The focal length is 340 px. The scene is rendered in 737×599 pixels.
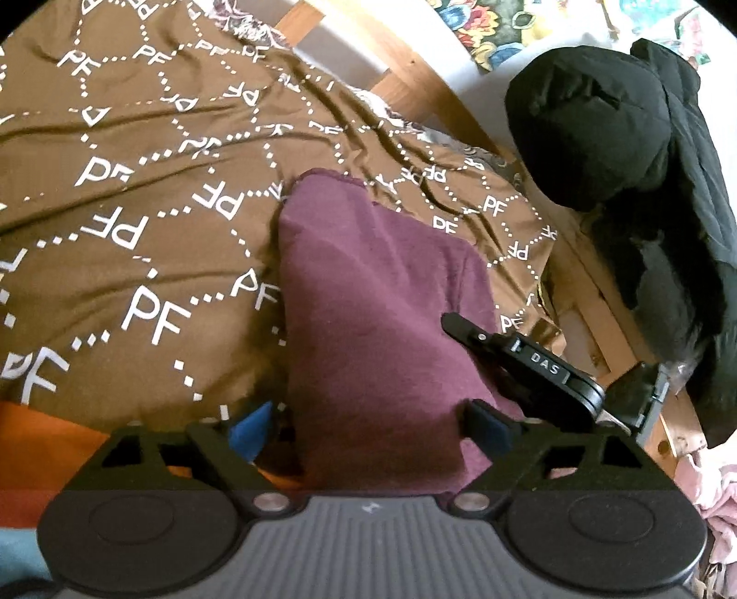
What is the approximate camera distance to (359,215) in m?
0.24

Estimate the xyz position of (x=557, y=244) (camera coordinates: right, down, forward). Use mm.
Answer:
(355, -147, 578)

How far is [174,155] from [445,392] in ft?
0.68

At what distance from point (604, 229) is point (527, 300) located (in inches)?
9.39

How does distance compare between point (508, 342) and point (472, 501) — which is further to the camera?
point (508, 342)

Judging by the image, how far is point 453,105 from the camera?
1.679 ft

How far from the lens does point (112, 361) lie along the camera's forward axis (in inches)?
4.37

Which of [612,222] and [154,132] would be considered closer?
[154,132]

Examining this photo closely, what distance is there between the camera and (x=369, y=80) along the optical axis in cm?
45.3

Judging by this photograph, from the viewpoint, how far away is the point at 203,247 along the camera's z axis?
17.8 cm

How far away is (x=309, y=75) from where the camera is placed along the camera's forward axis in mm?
303

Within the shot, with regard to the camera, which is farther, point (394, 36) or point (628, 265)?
point (628, 265)

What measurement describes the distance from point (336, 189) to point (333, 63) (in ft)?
1.10

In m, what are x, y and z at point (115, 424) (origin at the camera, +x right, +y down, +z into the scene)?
(-0.101, 0.040, 0.102)

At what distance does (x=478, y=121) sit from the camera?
61.7 cm

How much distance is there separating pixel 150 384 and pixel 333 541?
0.12m

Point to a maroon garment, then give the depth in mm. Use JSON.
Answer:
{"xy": [368, 300], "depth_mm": 173}

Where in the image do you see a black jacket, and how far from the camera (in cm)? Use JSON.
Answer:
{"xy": [621, 138], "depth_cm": 30.6}

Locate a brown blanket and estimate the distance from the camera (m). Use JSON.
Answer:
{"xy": [137, 194], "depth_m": 0.150}

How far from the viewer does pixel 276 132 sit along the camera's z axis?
0.25 m
